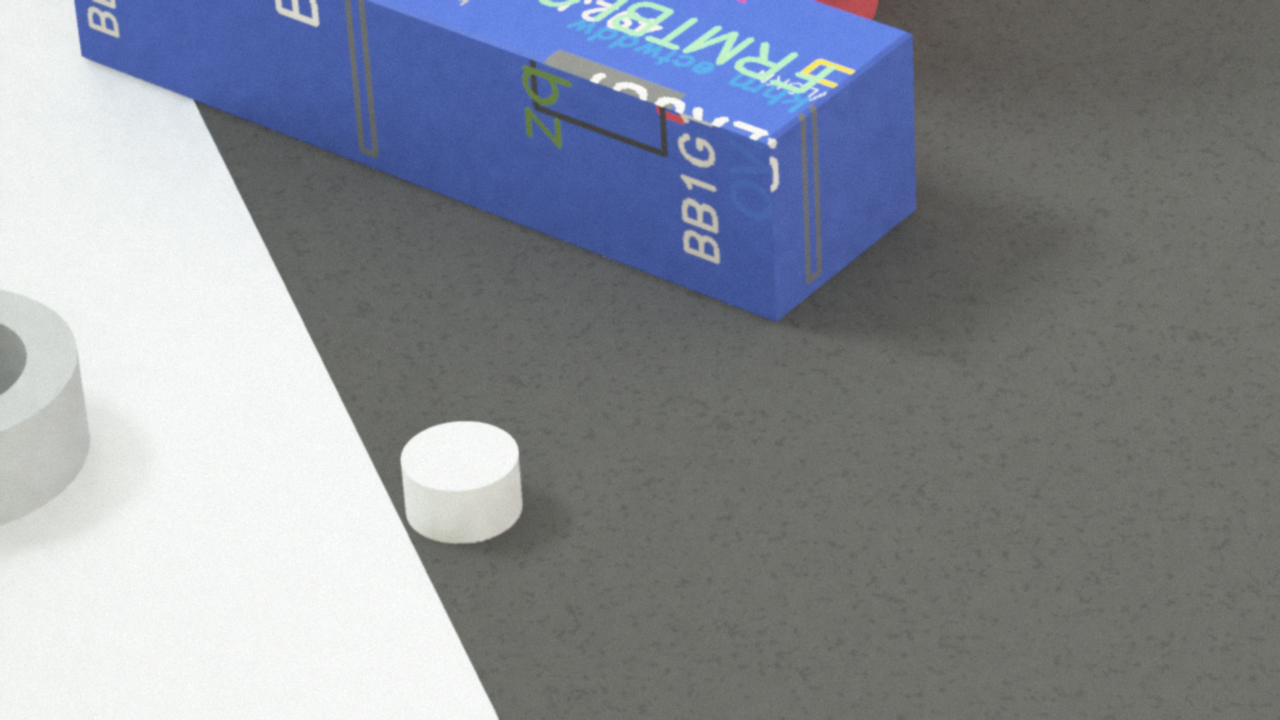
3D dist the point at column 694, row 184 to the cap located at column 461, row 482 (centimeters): 8
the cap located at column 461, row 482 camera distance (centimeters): 81
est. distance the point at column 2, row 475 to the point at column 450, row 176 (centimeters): 12
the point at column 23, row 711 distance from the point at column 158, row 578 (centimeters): 4
